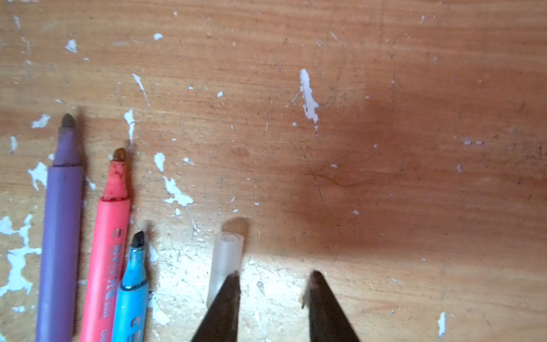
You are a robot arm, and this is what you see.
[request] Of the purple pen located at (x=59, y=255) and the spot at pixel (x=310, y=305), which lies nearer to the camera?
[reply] The spot at pixel (x=310, y=305)
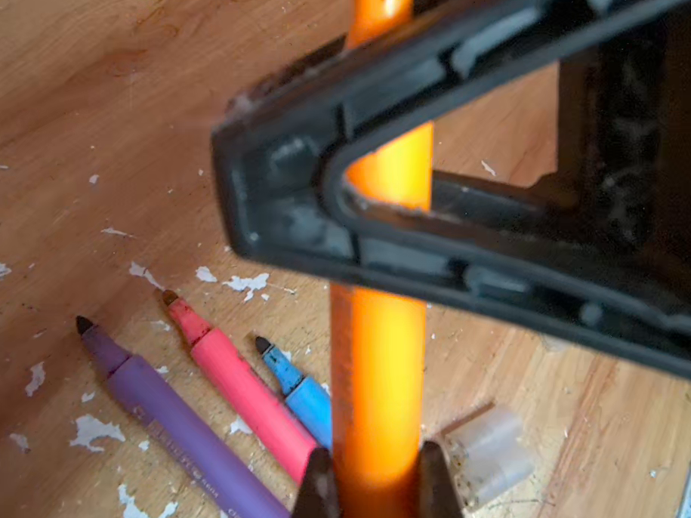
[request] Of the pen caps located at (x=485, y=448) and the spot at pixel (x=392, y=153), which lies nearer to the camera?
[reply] The spot at pixel (x=392, y=153)
